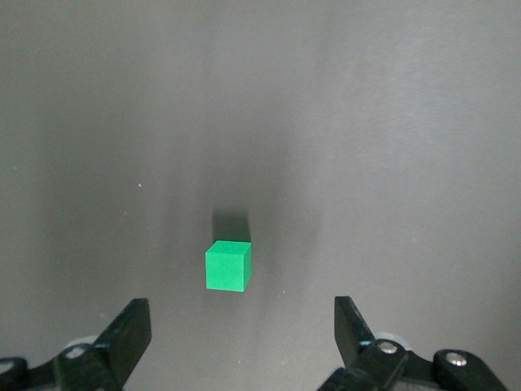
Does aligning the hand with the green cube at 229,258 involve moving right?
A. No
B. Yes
A
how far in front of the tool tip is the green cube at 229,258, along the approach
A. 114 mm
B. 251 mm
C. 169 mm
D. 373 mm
A
